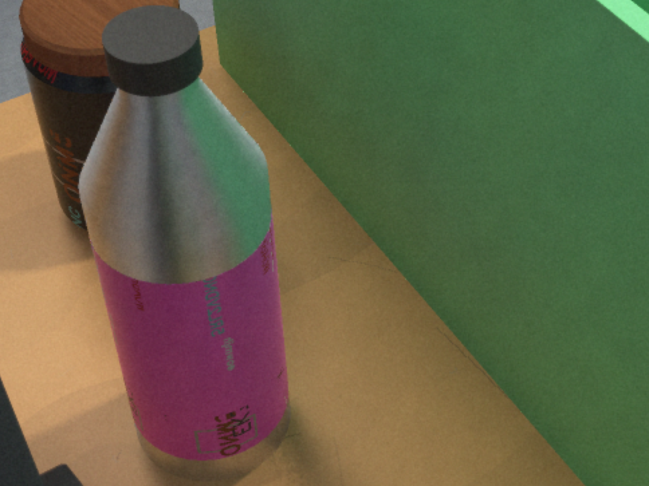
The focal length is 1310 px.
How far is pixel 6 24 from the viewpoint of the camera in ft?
5.957

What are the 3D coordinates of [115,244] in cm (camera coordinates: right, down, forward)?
(-7.0, 0.0, 44.4)

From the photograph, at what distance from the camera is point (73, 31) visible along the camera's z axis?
1.842ft

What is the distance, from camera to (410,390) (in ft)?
1.853

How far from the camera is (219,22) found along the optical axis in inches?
27.54

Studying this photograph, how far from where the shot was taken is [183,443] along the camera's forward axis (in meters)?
0.519

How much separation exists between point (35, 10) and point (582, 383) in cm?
28.1

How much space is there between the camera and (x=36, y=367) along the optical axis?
582 millimetres

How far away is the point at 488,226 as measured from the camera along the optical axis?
20.19 inches

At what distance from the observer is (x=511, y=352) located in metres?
0.540

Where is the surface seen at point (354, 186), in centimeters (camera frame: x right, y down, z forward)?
(1.4, -2.7, 62.2)

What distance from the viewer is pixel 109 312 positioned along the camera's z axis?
1.600ft

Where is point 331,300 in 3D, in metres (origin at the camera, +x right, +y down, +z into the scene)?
(0.003, 0.027, 0.603)
